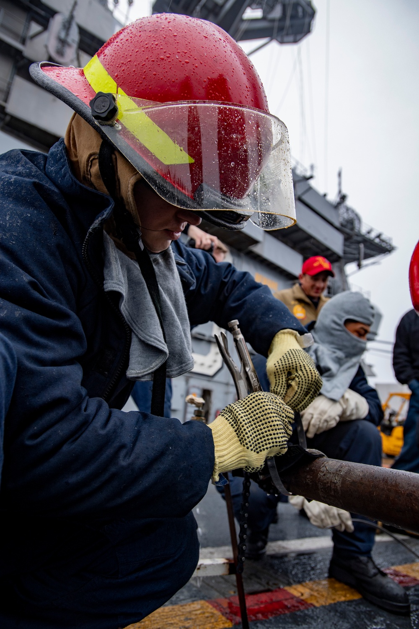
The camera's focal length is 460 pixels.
If you measured straight from the clear face shield at (210, 156) to the point at (130, 200) with a ruler, what would you get? No need to be exact.
=> 5 in
Range to the metal chain? No need to be exact.
=> 27 in
I need to know if the yellow work glove at (250, 432) is closer than 56 in to the camera.
=> Yes
